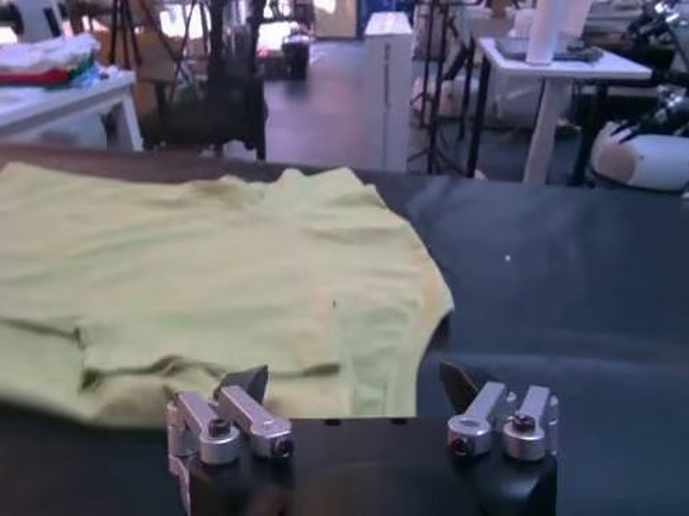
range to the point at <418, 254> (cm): 42.2
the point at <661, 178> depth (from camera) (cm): 231.8
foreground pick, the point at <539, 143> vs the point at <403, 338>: point at <403, 338>
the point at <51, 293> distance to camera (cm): 37.4
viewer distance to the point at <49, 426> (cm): 27.0
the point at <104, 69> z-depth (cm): 118.0
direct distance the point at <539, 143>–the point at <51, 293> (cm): 133.2
